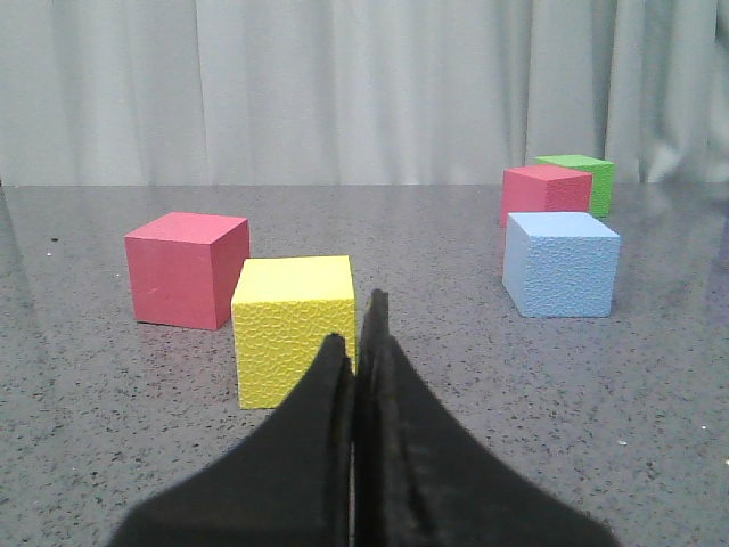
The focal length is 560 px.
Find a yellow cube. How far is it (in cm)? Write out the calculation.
Position in the image: (289, 301)
Endpoints: (235, 334), (354, 329)
Span in the image = sqrt((354 - 235)^2 + (334 - 329)^2) = 119 px
Real span: about 5.8 cm
Distance = focal length * real span / span in the image = 560 * 5.8 / 119 = 27.3 cm
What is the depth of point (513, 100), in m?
0.760
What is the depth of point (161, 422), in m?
0.278
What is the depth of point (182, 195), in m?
0.733
